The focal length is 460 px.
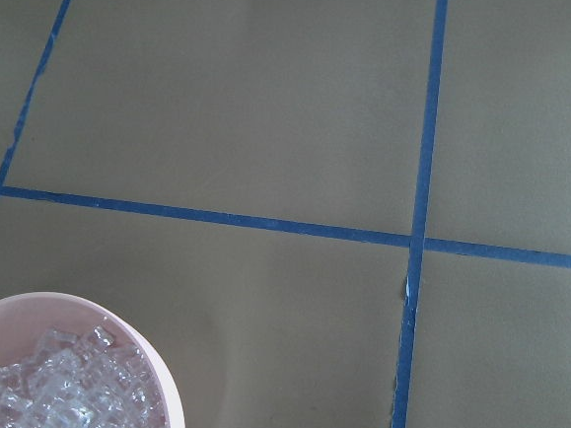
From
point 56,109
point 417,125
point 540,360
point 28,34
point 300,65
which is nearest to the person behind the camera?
point 540,360

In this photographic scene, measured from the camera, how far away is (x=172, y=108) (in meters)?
0.446

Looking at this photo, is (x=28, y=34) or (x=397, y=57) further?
(x=28, y=34)

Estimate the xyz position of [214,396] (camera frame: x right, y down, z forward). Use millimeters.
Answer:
(-56, 144, 358)

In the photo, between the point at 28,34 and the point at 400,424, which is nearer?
the point at 400,424

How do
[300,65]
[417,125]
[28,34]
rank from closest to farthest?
[417,125]
[300,65]
[28,34]

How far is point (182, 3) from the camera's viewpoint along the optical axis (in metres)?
0.483

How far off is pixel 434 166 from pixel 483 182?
4.1 centimetres

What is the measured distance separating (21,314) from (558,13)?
50.8 centimetres

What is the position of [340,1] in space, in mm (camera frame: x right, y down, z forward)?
(54, -209, 451)

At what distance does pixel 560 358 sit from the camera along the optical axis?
32.9cm

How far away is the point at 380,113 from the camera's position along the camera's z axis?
16.07 inches

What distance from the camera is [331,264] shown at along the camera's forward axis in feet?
1.230

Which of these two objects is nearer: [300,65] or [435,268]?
[435,268]

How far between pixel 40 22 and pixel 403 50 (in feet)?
1.299

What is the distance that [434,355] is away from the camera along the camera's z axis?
1.123 feet

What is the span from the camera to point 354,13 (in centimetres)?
44.4

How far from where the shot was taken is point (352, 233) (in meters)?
0.380

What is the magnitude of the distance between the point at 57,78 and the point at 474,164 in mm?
422

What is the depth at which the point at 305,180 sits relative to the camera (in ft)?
1.315

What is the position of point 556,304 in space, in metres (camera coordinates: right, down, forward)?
(0.202, 0.067, 0.340)

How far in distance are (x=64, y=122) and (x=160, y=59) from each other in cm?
11.6

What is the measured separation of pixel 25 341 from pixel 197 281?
13.7 centimetres
